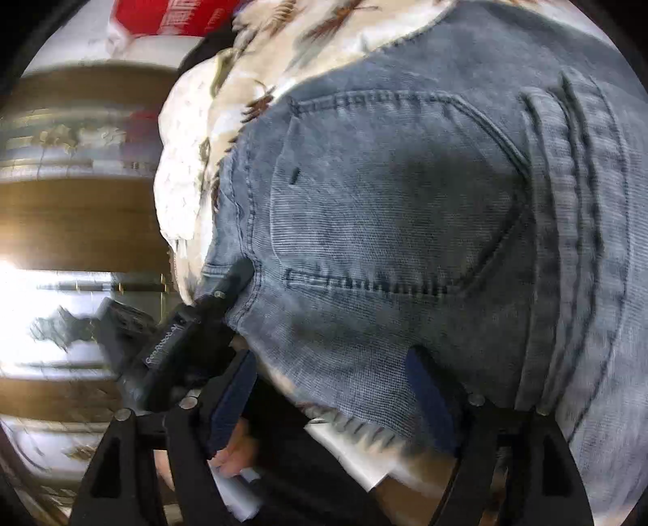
[INFO] point (489,291) distance from lens: 8.5 centimeters
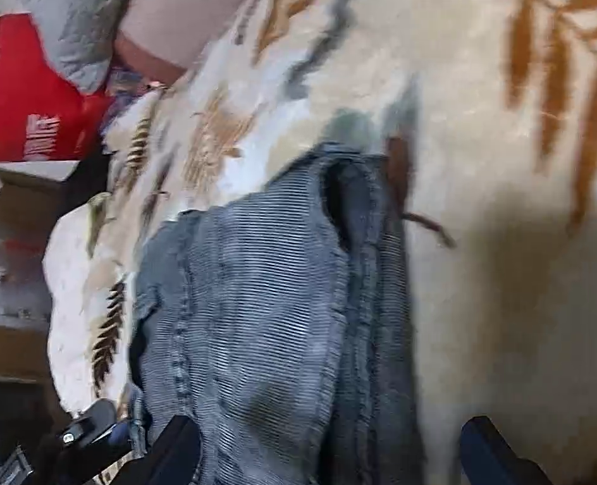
[INFO] point (436,179) distance from lens: 13.4 centimeters
